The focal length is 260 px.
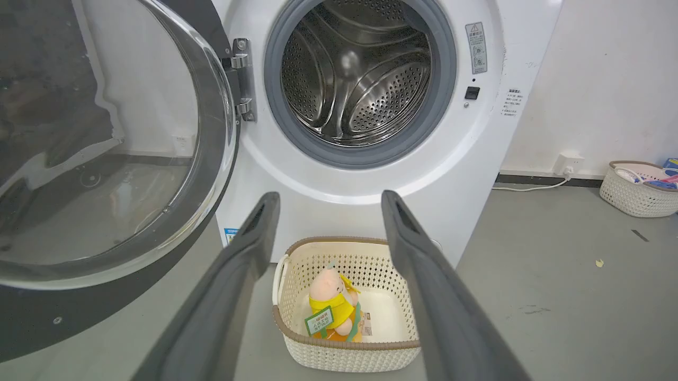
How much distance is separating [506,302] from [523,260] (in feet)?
0.656

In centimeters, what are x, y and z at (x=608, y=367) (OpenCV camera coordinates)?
(58.5, 39.3, 50.4)

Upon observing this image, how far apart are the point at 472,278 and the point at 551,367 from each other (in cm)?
24.1

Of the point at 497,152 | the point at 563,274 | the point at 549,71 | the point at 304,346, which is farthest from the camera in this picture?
the point at 549,71

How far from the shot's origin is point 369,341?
539 mm

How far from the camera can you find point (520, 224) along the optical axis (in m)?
0.912

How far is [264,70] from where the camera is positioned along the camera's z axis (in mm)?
451

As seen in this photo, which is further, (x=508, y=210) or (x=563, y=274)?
(x=508, y=210)

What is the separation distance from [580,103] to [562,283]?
728mm

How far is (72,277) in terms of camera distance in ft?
0.694

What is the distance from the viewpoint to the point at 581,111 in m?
0.978

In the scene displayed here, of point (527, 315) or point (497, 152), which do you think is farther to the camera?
point (527, 315)

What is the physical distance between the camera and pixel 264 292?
631 mm

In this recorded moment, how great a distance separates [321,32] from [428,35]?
34.0cm

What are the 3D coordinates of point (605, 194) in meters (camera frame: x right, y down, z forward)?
(1.166, 0.043, 1.056)

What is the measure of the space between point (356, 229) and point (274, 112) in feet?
1.038

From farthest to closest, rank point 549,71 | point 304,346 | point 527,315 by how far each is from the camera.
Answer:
point 549,71
point 527,315
point 304,346

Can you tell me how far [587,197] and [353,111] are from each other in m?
1.111

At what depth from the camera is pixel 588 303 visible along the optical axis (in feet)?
2.094

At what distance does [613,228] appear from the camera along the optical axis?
2.959ft

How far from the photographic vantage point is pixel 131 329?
0.545m

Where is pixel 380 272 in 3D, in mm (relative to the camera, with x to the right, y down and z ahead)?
(107, 214, 626)
